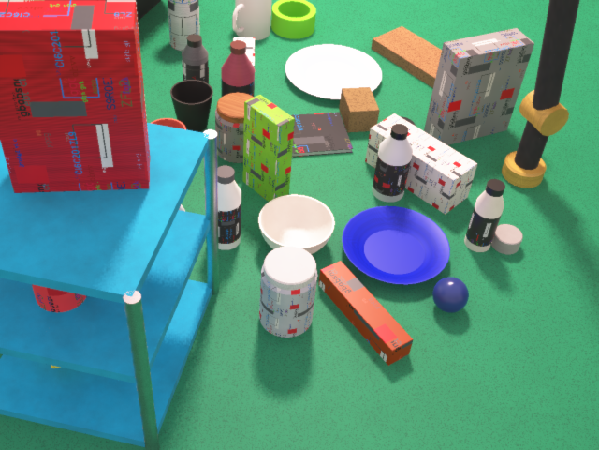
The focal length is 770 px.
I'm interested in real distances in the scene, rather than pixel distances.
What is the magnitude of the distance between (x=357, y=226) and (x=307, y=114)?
33.6 cm

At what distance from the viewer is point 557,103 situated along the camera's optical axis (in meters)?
1.353

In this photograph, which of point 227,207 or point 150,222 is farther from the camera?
point 227,207

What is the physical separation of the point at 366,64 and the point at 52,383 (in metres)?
0.994

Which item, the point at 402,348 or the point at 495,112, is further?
the point at 495,112

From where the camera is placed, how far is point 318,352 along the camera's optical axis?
1167 millimetres

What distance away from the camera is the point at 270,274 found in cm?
110.4

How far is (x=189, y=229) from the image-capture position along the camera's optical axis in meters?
1.102

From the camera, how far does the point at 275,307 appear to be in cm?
113.1

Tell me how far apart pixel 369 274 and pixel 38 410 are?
1.771 feet

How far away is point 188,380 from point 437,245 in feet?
1.600

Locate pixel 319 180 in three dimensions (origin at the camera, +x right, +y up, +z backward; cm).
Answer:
(3.8, 8.4, -144.7)

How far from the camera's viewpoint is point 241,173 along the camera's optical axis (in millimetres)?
1446

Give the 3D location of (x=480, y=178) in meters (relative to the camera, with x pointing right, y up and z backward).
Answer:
(0.349, 0.089, -1.482)

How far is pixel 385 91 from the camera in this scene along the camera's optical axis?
1670 millimetres

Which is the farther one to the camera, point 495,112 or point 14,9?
point 495,112

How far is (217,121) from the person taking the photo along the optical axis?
141.6 centimetres
